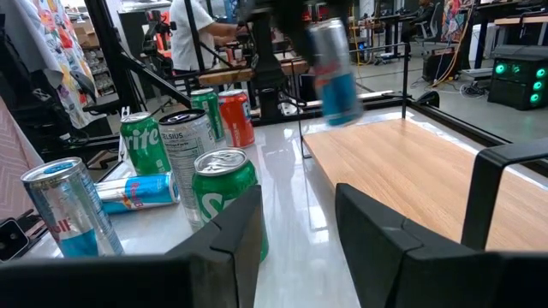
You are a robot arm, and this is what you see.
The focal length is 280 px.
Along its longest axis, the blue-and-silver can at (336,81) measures 136 millimeters.
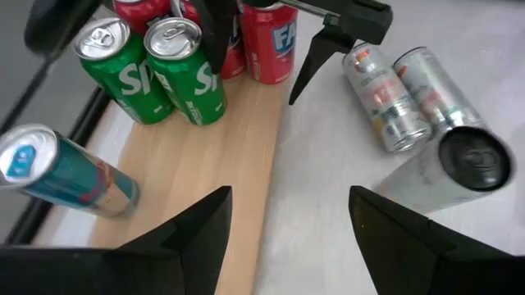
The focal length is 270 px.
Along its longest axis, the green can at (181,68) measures 123 millimeters.
